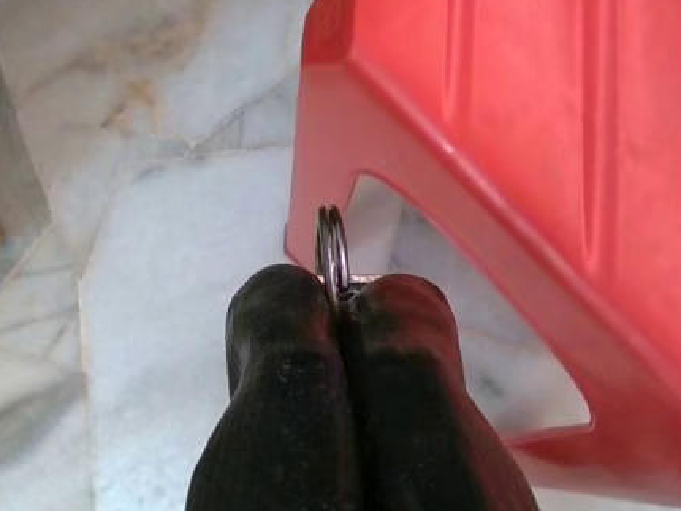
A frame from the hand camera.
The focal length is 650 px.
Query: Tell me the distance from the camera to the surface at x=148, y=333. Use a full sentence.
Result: The z-distance from the camera to the surface at x=148, y=333 is 65.1 centimeters.
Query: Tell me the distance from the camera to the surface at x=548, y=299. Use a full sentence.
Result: The z-distance from the camera to the surface at x=548, y=299 is 23.5 centimeters.
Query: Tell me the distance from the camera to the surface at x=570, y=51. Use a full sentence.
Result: The z-distance from the camera to the surface at x=570, y=51 is 23.8 centimeters.
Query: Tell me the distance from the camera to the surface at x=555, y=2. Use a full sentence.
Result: The z-distance from the camera to the surface at x=555, y=2 is 24.2 centimeters.
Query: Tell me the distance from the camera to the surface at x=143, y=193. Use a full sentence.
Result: The z-distance from the camera to the surface at x=143, y=193 is 68.5 centimeters.
